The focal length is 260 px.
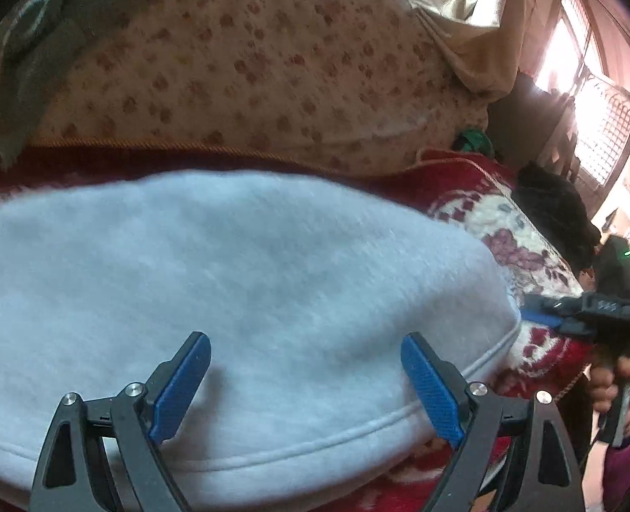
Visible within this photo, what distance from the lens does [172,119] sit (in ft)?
1.031

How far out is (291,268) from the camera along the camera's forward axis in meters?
0.145

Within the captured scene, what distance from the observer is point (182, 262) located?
139 millimetres

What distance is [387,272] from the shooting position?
144 mm

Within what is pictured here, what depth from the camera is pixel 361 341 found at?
12.4 cm

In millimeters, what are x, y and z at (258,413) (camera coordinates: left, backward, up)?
(25, -99, -70)

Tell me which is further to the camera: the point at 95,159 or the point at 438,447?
the point at 95,159

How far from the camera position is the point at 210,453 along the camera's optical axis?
7.8cm

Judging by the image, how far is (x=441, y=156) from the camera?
518 millimetres

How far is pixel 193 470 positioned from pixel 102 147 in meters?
0.424

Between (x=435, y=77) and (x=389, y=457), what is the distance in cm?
75.5

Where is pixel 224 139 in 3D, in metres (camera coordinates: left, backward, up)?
(0.141, -0.363, 0.185)

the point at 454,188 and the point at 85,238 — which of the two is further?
the point at 454,188

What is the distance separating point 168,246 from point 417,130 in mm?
574

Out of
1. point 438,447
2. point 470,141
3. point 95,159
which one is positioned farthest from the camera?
point 470,141

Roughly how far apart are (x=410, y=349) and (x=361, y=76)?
557 mm

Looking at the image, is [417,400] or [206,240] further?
[206,240]

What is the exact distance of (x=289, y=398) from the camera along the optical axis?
107mm

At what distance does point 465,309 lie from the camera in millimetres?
135

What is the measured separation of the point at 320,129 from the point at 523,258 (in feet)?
1.396

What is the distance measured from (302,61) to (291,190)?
15.58 inches

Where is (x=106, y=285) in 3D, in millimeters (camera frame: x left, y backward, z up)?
(121, -115, -17)

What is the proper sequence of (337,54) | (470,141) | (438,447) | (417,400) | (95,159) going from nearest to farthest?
(417,400), (438,447), (95,159), (337,54), (470,141)
